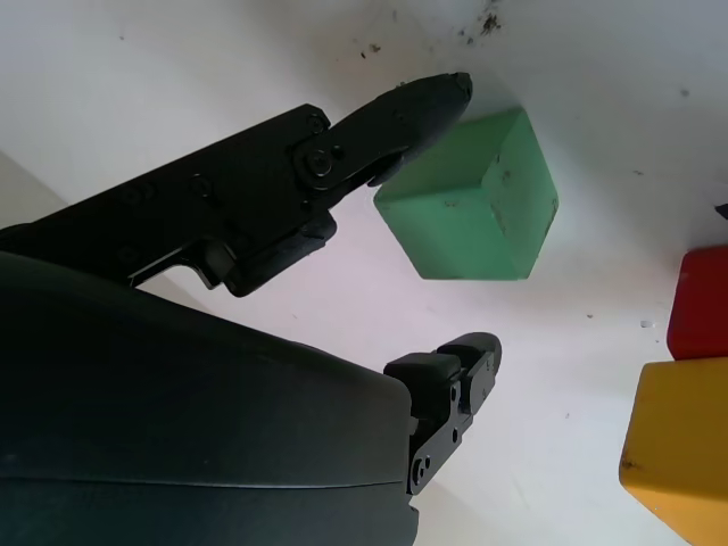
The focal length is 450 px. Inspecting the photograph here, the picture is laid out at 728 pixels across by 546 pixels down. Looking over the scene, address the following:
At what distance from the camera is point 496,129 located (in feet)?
0.541

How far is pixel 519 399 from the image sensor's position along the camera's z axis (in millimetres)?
352

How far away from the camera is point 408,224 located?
0.573ft

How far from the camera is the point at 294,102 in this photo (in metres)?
0.225

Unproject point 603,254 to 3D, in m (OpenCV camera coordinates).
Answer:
(0.103, -0.009, 0.200)

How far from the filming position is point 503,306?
0.268 meters

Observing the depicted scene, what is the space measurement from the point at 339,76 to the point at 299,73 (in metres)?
0.023

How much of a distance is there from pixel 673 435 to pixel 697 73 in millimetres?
110

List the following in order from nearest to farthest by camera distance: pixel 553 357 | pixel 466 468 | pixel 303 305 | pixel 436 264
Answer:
1. pixel 436 264
2. pixel 553 357
3. pixel 303 305
4. pixel 466 468

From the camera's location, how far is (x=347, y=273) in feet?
1.106

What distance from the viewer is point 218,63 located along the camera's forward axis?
229mm

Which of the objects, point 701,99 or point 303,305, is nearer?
point 701,99

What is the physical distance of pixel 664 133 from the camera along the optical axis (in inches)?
5.83

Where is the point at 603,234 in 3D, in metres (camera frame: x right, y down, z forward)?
(0.099, -0.017, 0.191)

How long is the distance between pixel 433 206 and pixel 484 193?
0.067 feet

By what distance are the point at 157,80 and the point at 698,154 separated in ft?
0.913

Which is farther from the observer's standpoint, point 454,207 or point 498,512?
point 498,512

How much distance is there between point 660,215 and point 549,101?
63 millimetres

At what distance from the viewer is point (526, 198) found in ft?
0.543

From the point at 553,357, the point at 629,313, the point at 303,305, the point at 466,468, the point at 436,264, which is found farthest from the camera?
the point at 466,468

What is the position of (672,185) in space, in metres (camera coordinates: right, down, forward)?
(0.108, -0.032, 0.160)

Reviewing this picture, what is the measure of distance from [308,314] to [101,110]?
9.43 inches
